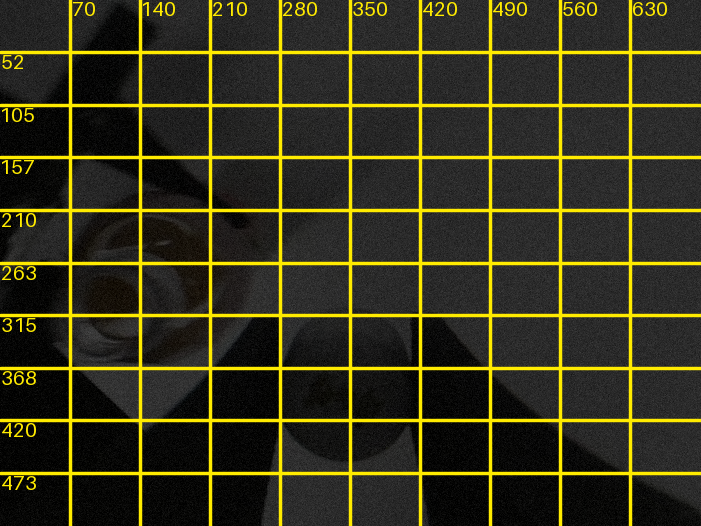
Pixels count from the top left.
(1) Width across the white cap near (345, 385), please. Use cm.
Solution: roughly 2.7 centimetres
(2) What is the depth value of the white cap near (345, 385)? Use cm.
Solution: roughly 10.6 centimetres
